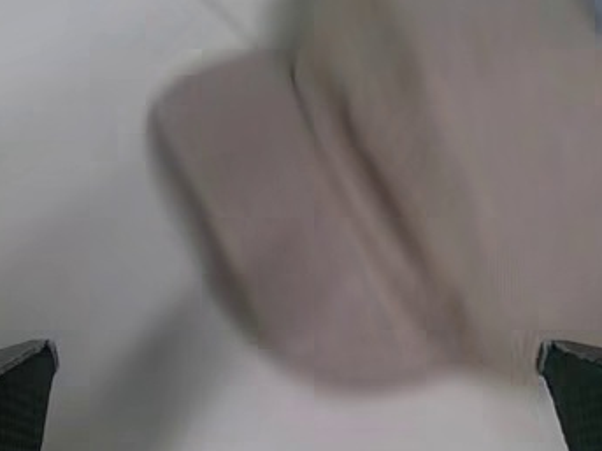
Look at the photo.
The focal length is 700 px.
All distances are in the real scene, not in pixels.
Q1. Quick check: how far is the spot at <301, 158> from the spot at <404, 341>?
A1. about 3.3 in

Q2. Camera-to-spot at <404, 341> range?
A2. about 11.1 in

Q3. Depth of the spot at <453, 307> from the viewer?
A3. about 10.9 in

Q4. How far does the camera sit from the spot at <155, 76>?
A4. about 12.1 in

Q5. Taking depth into account, what's the distance between the spot at <155, 76> and the spot at <348, 336>?
A5. about 5.5 in

Q6. Please report the distance between the lens and the spot at <348, 336>.
A6. about 10.8 in

Q7. Check whether the distance from the camera to the spot at <460, 37> is below 14 in.
A7. yes

Q8. What distance is the spot at <543, 283> from the camera at?
A8. about 10.5 in

